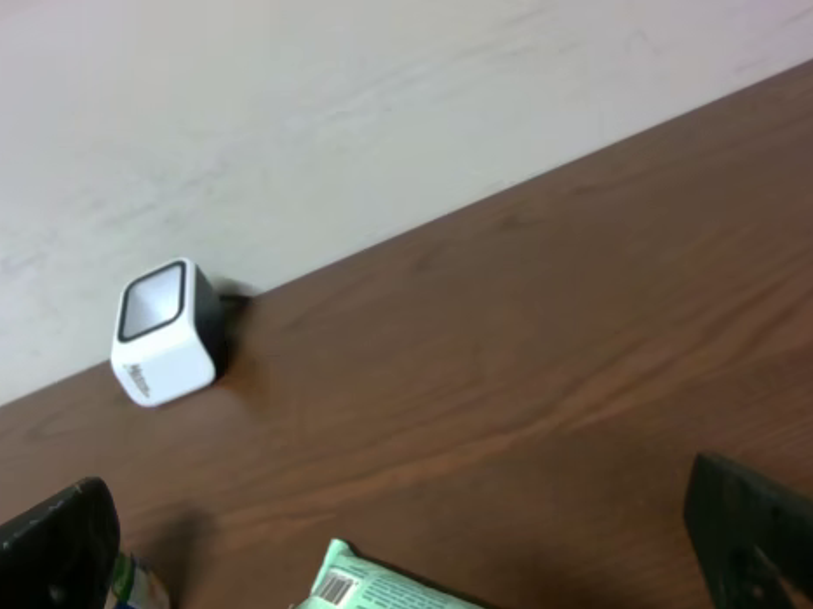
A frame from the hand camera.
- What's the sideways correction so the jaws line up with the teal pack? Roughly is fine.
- left by 1 cm
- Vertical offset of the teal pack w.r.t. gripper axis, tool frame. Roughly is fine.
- down by 15 cm
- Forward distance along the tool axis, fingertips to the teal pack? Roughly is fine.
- 10 cm
